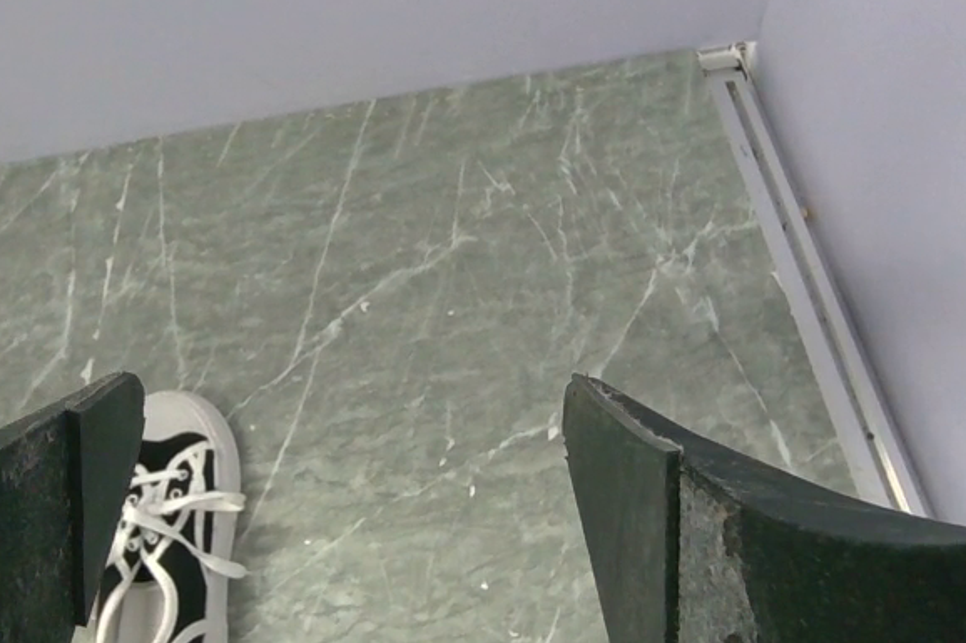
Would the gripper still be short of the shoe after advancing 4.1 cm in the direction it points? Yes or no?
yes
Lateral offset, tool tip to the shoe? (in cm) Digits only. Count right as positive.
-14.3
